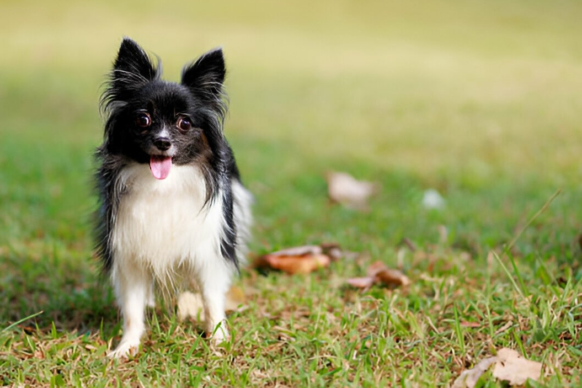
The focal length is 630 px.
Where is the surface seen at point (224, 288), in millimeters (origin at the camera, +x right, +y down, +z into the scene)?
(-331, 468, 3100)

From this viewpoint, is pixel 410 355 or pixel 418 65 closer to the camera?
pixel 410 355

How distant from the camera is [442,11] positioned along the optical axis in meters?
14.0

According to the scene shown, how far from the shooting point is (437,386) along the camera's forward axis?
2453mm

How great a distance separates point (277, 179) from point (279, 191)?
397mm

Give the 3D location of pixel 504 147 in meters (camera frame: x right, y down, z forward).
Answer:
(2.59, -0.57, 7.64)

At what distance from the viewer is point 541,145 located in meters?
7.56

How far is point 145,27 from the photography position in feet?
48.1

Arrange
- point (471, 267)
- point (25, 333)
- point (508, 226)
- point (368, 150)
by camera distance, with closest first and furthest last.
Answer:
point (25, 333)
point (471, 267)
point (508, 226)
point (368, 150)

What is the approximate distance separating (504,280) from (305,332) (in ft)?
4.05

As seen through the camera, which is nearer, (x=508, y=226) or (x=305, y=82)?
(x=508, y=226)

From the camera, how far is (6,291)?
3.57 metres

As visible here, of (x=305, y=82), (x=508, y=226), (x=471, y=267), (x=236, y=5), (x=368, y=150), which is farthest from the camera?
(x=236, y=5)

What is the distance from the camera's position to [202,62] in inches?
110

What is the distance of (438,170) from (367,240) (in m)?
2.42

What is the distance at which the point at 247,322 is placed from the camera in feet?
10.3

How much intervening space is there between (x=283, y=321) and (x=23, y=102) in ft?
27.5

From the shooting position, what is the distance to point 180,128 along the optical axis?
2707 mm

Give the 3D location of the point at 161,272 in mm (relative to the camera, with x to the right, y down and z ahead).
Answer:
(-609, 372, 2948)

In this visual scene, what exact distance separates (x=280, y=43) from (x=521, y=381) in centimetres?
1274

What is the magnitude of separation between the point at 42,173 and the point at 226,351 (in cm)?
430

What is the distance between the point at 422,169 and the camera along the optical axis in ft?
22.4

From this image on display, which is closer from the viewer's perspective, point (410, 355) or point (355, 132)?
point (410, 355)
